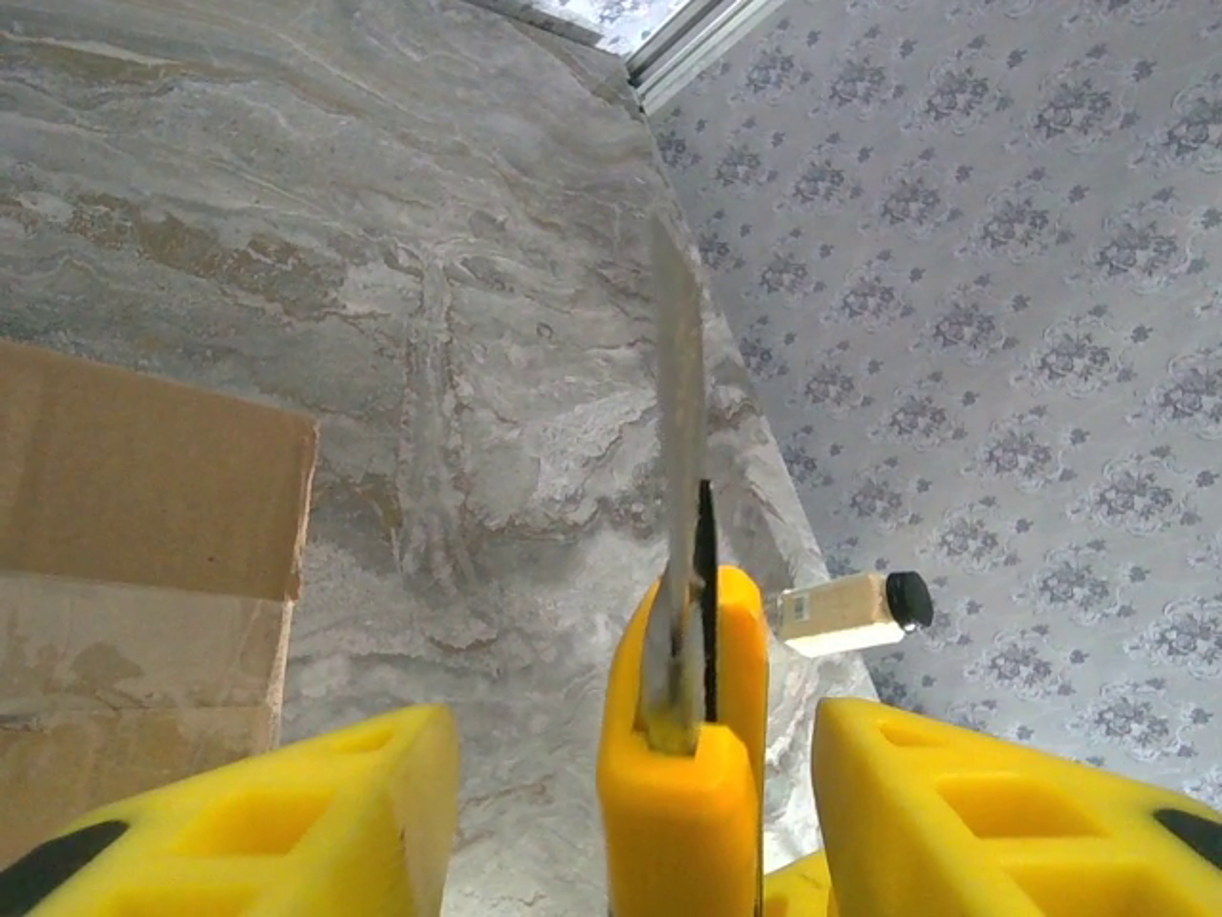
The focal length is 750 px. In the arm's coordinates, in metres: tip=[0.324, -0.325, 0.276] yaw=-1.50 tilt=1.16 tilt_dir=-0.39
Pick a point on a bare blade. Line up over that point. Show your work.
Bare blade: at (673, 663)
Spot straight below the gripper: (95, 828)
Error right in the picture ≈ -0.023 m (as if seen from straight overhead; perspective puts the point's pixel right of the landing spot)
Error up in the picture ≈ 0.001 m
Picture right, in the arm's axes = (cos(yaw), sin(yaw)) = (cos(-1.50), sin(-1.50)) = (0.071, -0.997)
Picture up, in the arm's axes = (-sin(yaw), cos(yaw)) = (0.997, 0.071)
Move = error right × picture right + error up × picture up = -0.023 × (0.071, -0.997) + 0.001 × (0.997, 0.071) = (-0.001, 0.023) m
New position = tip + move = (0.324, -0.325) + (-0.001, 0.023) = (0.323, -0.302) m
Length of the move = √((-0.001)² + 0.023²) = 0.023 m
Lined up before moving (within 0.02 m)? 0.023 ≥ 0.02, so no
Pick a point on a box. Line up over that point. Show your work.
Box: at (155, 497)
Spot straight below the gripper: (95, 828)
Error right in the picture ≈ -0.045 m (as if seen from straight overhead; perspective puts the point's pixel right of the landing spot)
Error up in the picture ≈ 0.049 m
Picture right, in the arm's axes = (cos(yaw), sin(yaw)) = (cos(-1.50), sin(-1.50)) = (0.071, -0.997)
Picture up, in the arm's axes = (-sin(yaw), cos(yaw)) = (0.997, 0.071)
Move = error right × picture right + error up × picture up = -0.045 × (0.071, -0.997) + 0.049 × (0.997, 0.071) = (0.046, 0.048) m
New position = tip + move = (0.324, -0.325) + (0.046, 0.048) = (0.370, -0.277) m
Length of the move = √(0.046² + 0.048²) = 0.066 m
Lined up before moving (within 0.02 m)? 0.066 ≥ 0.02, so no
